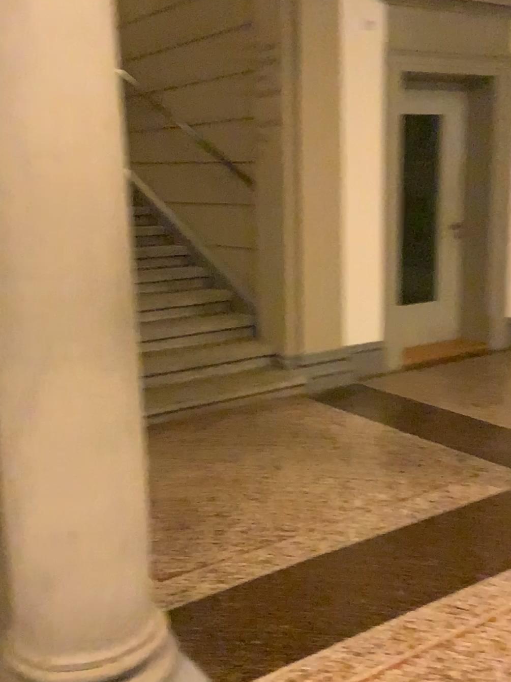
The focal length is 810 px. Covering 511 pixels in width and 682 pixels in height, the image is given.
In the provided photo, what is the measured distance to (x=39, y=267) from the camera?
1.97 metres

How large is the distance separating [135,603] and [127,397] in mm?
587

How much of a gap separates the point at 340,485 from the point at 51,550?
2030 millimetres

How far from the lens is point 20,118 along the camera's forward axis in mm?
1893

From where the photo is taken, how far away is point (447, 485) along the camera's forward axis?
3.85 metres

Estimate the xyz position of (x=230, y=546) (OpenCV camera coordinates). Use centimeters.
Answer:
(-10, 84, 329)

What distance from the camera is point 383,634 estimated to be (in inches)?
103

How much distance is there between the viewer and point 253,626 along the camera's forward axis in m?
2.69

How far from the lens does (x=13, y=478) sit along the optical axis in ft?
6.80

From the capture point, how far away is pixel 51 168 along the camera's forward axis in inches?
76.6

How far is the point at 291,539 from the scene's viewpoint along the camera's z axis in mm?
3348

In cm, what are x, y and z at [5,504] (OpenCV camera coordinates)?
(-65, 42, 211)

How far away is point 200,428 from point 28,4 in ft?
10.6

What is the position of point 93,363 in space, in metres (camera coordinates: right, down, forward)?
(-0.42, 0.06, 2.08)

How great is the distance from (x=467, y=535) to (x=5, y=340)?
2138 millimetres

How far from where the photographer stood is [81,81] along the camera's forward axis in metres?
1.96
